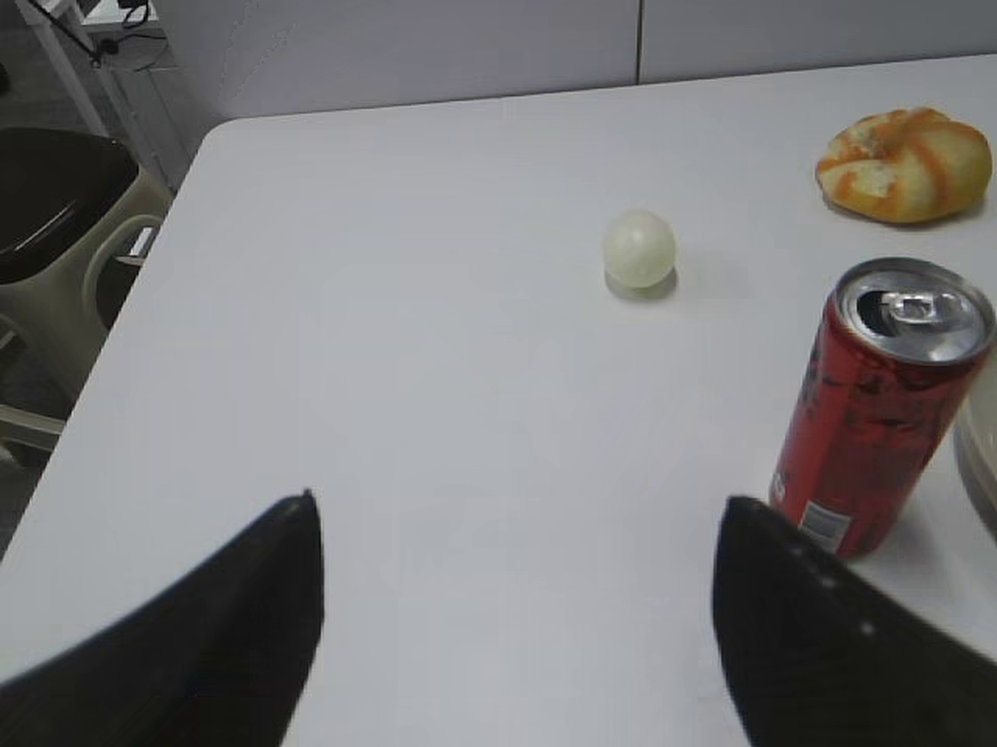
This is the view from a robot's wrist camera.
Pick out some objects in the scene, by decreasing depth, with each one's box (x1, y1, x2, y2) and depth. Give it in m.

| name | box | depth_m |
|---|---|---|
| black stool | [0, 128, 171, 450] | 1.150 |
| white ball | [603, 210, 678, 289] | 0.470 |
| red soda can | [770, 258, 994, 559] | 0.273 |

